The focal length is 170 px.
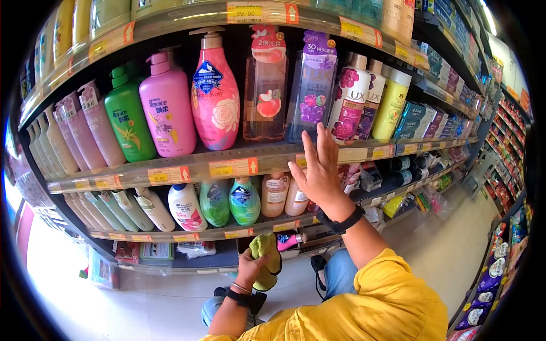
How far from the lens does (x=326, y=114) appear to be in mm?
331

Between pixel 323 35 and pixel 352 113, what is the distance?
0.177m

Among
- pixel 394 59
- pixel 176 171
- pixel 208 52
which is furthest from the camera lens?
pixel 394 59

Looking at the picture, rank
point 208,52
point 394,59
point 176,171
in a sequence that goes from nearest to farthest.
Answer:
point 208,52, point 176,171, point 394,59

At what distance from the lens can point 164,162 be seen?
1.009 feet

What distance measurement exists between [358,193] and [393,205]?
0.407 m

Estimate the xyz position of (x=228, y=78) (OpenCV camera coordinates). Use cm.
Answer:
(-7.1, -14.0, 25.5)

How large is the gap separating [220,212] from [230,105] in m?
0.319

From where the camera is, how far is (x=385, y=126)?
15.53 inches

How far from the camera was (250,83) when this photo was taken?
28.8cm

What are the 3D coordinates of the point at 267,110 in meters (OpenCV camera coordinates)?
(-0.009, -0.098, 0.317)

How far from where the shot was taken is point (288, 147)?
36.3 centimetres

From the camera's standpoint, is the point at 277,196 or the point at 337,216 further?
the point at 277,196

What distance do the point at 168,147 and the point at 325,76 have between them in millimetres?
315

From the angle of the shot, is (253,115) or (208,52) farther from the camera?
(253,115)

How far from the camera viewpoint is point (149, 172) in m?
0.288

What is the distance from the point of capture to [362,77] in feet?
0.918

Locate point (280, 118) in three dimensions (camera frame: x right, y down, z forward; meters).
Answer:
(0.018, -0.095, 0.359)

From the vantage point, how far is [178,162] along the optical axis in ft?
1.036

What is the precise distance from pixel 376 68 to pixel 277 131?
0.916ft

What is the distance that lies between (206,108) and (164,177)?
0.535 feet

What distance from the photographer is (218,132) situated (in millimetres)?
304
